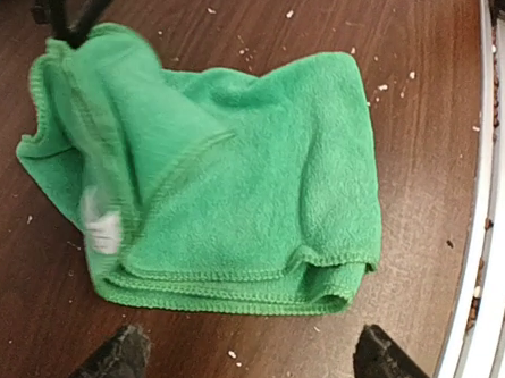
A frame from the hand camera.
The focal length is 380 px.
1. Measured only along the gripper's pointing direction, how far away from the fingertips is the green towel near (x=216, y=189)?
12.2 cm
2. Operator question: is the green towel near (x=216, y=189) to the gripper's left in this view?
yes
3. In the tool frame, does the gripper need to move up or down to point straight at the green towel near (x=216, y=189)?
down
